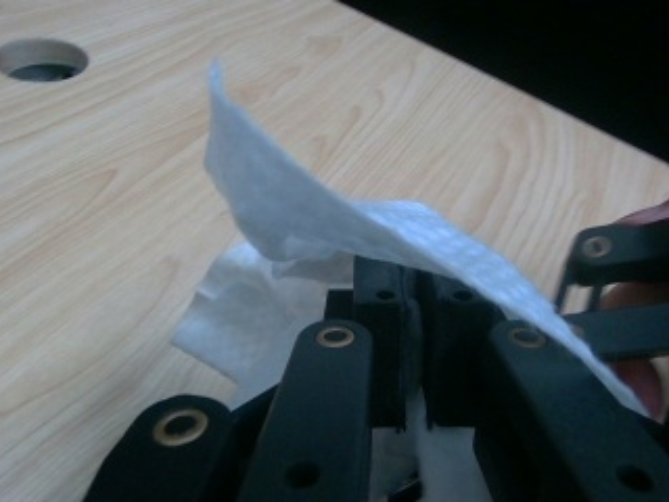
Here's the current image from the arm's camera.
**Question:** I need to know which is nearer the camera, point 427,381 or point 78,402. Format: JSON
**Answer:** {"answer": "point 427,381"}

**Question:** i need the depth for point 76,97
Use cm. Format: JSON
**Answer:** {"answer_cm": 26.8}

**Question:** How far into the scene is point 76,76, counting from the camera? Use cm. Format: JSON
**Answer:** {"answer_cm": 28.0}

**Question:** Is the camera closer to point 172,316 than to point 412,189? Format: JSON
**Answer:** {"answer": true}

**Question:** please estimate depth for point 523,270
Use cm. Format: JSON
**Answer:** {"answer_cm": 24.7}

